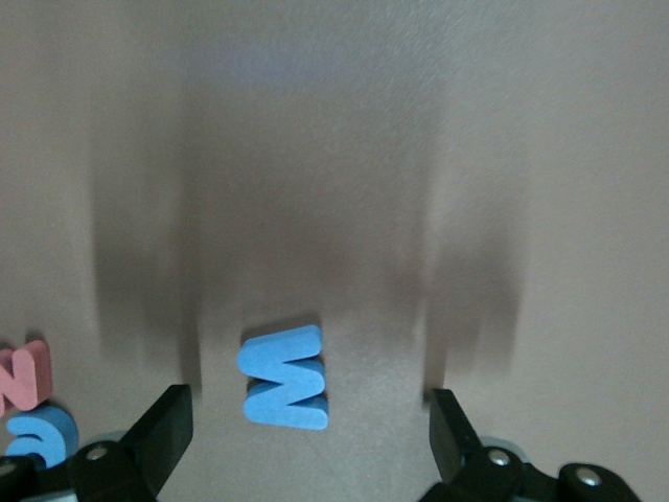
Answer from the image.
what's the real distance the spot at (617, 250) to the spot at (337, 36)
(Unit: millimetres)
=> Around 119 millimetres.
How far away from the viewer does the spot at (439, 219) sit? (Unit: millimetres)
=> Approximately 139 millimetres.
Now find how far the spot at (4, 263) is from the spot at (553, 237). (Unit: millimetres)
=> Best guess: 198 millimetres.
